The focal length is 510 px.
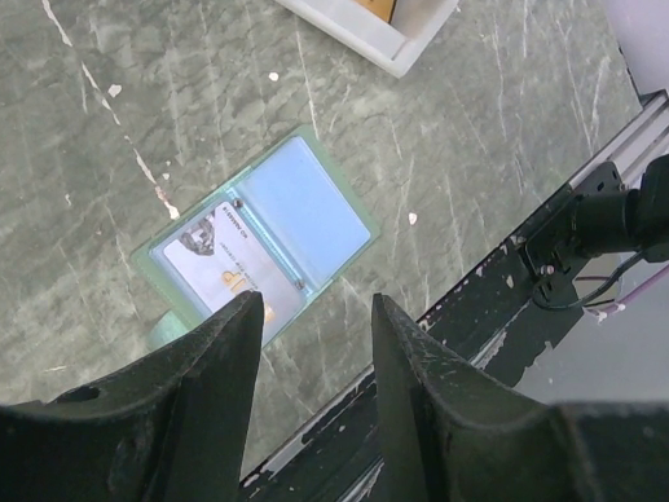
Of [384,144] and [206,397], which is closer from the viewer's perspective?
[206,397]

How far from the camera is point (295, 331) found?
14.26 inches

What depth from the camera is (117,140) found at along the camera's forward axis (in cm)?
30.9

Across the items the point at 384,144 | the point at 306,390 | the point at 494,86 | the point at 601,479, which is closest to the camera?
the point at 601,479

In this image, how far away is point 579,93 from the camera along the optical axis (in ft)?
1.888

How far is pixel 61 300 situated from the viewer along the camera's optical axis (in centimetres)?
28.7

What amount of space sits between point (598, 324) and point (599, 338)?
16mm

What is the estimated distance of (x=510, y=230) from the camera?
491mm

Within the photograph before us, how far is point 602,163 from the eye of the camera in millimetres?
576

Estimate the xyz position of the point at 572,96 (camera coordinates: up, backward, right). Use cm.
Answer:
(17.6, -56.9, 27.1)

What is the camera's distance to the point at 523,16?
53.3 centimetres

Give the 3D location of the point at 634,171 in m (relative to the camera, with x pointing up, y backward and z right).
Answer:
(0.099, -0.623, 0.374)

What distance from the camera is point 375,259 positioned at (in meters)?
0.405

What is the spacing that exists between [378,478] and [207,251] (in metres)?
0.212

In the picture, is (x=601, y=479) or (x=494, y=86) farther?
(x=494, y=86)

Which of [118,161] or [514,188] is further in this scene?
[514,188]

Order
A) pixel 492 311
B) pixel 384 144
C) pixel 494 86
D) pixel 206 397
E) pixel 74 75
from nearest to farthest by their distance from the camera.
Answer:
pixel 206 397
pixel 74 75
pixel 384 144
pixel 492 311
pixel 494 86

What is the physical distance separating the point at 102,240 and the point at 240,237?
0.083m

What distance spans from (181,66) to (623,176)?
0.528 meters

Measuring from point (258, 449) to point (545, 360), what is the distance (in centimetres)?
30.3

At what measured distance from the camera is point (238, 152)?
1.149 feet

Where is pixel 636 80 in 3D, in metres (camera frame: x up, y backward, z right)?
(0.238, -0.694, 0.421)

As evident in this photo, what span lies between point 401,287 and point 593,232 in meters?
0.228
